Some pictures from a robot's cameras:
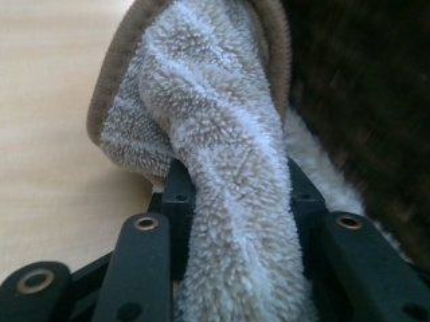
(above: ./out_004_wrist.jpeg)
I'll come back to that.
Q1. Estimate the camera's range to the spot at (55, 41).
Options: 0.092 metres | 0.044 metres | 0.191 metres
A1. 0.191 metres

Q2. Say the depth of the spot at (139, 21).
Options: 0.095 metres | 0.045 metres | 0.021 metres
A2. 0.095 metres

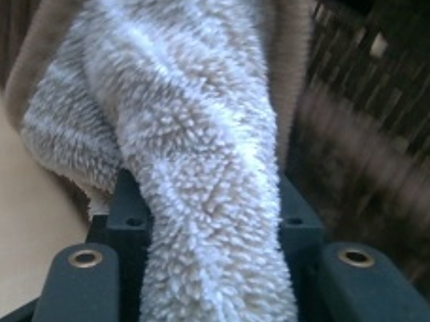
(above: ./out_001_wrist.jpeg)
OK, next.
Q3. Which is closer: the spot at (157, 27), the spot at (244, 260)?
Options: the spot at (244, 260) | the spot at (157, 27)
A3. the spot at (244, 260)

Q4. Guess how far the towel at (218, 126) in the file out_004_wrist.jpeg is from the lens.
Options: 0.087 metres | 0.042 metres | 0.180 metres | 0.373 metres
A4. 0.087 metres

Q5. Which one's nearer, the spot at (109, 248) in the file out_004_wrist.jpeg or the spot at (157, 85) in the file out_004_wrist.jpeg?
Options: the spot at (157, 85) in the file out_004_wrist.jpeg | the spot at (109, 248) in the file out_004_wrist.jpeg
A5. the spot at (157, 85) in the file out_004_wrist.jpeg

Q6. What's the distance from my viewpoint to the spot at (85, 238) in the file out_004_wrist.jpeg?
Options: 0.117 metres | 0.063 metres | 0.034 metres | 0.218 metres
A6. 0.117 metres

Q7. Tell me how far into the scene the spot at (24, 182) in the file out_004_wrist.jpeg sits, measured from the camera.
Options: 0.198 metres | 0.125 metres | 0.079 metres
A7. 0.125 metres

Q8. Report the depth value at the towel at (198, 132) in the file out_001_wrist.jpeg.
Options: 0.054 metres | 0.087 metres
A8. 0.087 metres

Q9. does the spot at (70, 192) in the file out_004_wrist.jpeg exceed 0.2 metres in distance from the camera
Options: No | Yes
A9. No

